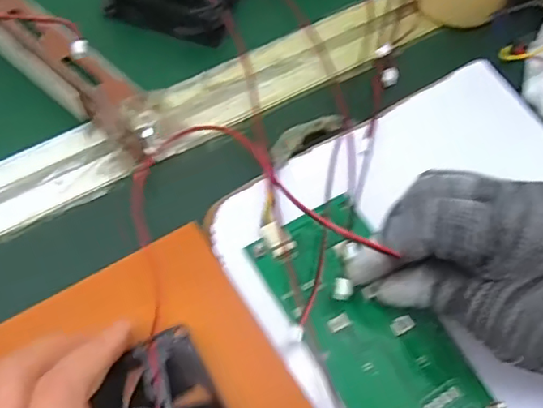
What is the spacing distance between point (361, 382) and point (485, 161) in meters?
0.171

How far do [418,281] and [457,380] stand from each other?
5.5cm

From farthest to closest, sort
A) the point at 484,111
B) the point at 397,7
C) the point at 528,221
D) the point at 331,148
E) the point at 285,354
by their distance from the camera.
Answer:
the point at 397,7
the point at 484,111
the point at 331,148
the point at 285,354
the point at 528,221

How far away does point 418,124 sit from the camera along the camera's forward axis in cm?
37.0

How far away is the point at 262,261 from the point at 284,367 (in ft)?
0.181

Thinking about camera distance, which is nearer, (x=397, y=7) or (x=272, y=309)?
(x=272, y=309)

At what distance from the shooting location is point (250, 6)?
40.7 cm

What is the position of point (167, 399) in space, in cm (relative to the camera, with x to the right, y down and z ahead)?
(-4.3, 8.1, 22.8)

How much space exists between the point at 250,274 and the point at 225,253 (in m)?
0.017

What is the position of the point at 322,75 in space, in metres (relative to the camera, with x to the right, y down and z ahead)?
(0.032, -0.080, 0.364)

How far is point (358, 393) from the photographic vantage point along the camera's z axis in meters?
0.266

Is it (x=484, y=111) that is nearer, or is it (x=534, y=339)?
(x=534, y=339)

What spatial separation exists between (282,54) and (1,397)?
0.862 feet

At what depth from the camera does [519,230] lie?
8.80 inches

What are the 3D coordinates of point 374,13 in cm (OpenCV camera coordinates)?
(7.0, -12.9, 39.9)

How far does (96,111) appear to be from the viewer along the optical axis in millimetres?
337

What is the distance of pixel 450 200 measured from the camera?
23.8cm

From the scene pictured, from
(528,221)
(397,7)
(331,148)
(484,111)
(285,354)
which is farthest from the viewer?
(397,7)

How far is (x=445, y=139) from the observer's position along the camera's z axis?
1.206 ft

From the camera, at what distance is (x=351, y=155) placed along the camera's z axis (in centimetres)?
32.0

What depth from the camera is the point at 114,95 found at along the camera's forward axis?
1.131ft

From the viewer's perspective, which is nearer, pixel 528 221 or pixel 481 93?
pixel 528 221
